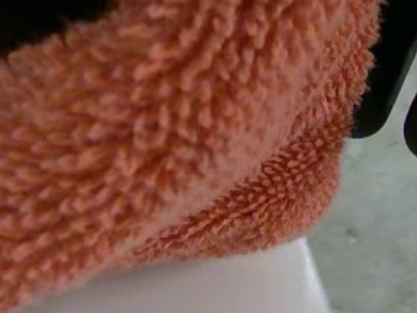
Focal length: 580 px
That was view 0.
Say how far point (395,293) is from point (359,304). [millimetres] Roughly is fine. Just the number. 40
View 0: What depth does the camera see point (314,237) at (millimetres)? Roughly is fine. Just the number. 562
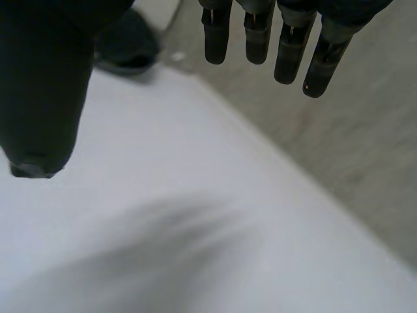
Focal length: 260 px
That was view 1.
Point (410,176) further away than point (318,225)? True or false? True
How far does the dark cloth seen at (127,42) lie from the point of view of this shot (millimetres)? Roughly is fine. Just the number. 509
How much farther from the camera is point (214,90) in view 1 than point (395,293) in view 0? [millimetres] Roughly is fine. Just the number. 229
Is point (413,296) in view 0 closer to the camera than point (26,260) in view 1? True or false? False
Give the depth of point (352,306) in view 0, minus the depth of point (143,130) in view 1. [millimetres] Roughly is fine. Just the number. 212
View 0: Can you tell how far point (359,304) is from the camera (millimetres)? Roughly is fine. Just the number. 592
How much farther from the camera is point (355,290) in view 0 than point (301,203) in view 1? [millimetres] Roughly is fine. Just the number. 104
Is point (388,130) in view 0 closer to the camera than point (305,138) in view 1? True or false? True
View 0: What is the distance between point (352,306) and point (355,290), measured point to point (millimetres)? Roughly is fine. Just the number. 20
